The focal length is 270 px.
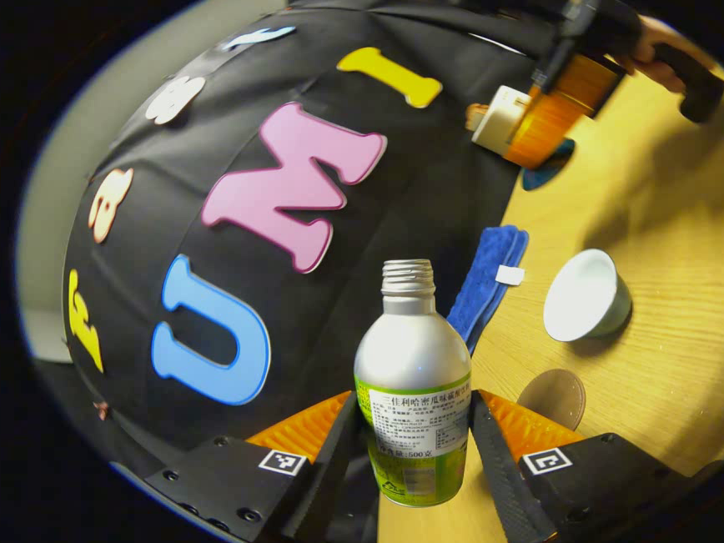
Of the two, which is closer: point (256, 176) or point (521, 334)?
point (521, 334)

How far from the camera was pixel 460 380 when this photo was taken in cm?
10.9

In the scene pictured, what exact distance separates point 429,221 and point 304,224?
0.256 m

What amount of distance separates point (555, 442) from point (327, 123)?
2.178 feet

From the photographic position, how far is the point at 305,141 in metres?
0.515

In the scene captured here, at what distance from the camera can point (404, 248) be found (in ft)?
1.753

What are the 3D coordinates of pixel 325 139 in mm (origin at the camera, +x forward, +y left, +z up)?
(517, 93, 324)

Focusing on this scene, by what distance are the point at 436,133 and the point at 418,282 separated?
0.589m

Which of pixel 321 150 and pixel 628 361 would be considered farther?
pixel 321 150

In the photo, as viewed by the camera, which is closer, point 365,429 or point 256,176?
point 365,429

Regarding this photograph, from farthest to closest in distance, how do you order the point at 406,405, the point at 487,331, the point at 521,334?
the point at 487,331, the point at 521,334, the point at 406,405

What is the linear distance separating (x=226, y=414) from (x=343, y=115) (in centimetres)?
82.5

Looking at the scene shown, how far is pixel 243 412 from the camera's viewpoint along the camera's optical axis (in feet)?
1.581

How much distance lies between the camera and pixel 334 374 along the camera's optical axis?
0.508 m

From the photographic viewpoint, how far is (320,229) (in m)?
0.507

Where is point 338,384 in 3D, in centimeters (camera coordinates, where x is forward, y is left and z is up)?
(50.7, 5.8, -26.4)

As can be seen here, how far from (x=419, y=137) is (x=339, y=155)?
19.7 centimetres

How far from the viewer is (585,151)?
0.949 feet

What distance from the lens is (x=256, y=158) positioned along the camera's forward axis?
508 millimetres

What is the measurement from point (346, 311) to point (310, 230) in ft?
0.626

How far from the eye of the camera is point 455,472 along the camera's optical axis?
0.353 feet

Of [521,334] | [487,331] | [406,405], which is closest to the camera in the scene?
[406,405]

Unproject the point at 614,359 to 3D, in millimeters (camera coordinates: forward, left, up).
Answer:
(147, -224, -96)
